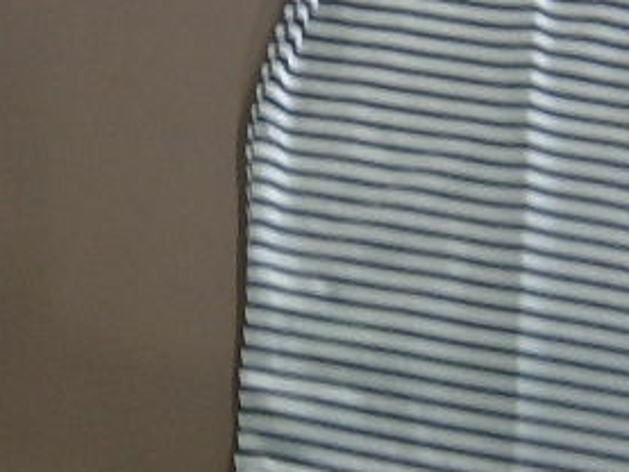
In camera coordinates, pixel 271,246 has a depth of 13.6 in.
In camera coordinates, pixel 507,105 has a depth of 14.1 in.
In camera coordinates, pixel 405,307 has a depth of 13.4 in.
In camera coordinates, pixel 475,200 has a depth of 13.7 in.
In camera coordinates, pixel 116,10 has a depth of 14.2 in.
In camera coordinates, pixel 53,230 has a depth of 13.5 in.
